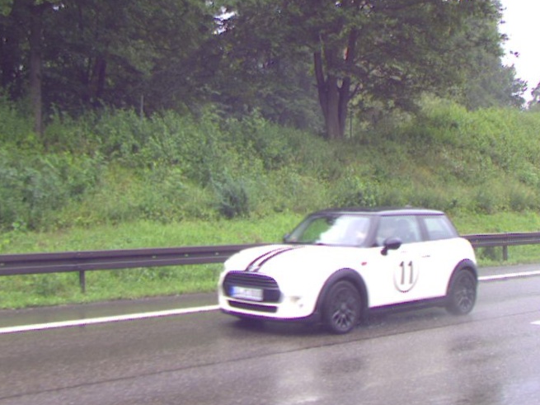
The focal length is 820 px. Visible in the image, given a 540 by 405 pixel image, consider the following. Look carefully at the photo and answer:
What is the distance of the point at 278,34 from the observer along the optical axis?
24964 mm

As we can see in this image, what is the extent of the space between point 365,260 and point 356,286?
1.07ft

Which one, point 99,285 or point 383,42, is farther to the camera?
point 383,42

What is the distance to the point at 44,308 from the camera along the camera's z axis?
11425 mm

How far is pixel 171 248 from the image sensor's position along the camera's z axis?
13.5 metres

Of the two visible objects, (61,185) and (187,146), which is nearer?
(61,185)

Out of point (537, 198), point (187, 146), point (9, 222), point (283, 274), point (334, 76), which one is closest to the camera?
point (283, 274)

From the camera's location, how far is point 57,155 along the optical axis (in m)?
18.5

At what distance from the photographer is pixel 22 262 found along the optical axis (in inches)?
462

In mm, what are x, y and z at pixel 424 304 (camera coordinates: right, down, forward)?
(1900, 1220, 10347)

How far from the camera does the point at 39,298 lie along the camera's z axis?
11.5 meters

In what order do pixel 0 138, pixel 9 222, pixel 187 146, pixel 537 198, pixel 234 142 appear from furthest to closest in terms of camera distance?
1. pixel 537 198
2. pixel 234 142
3. pixel 187 146
4. pixel 0 138
5. pixel 9 222

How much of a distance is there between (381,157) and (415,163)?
9.24ft

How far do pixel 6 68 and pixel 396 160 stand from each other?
14677 mm

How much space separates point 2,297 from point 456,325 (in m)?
6.29

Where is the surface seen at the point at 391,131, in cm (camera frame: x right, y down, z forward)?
(477, -273, 3296)

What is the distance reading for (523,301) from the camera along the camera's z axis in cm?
1222

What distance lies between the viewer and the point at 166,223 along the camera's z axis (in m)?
16.8

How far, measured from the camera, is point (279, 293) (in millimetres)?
9482

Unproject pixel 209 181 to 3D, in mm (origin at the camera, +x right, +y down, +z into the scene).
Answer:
(-1514, -496, 20047)

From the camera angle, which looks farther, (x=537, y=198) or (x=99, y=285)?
(x=537, y=198)

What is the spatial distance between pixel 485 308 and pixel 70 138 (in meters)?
11.9

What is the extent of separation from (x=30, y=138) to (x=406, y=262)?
11.6m
